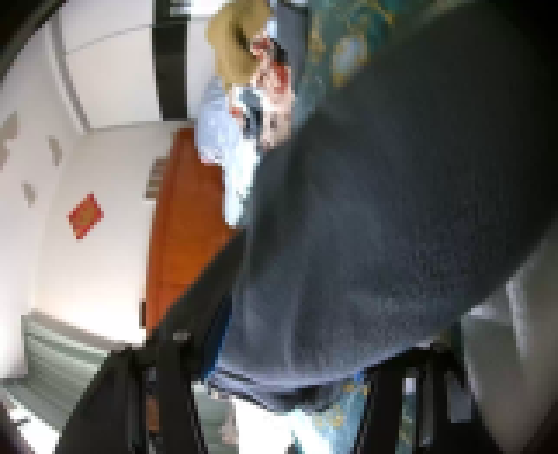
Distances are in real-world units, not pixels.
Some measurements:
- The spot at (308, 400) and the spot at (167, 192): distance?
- about 1.52 m
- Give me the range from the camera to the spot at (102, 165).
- about 1.42 m
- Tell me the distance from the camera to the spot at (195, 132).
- about 1.55 m
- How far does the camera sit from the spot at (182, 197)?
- about 1.34 m
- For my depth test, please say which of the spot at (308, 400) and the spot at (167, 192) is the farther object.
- the spot at (167, 192)
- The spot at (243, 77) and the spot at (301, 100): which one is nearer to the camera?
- the spot at (301, 100)
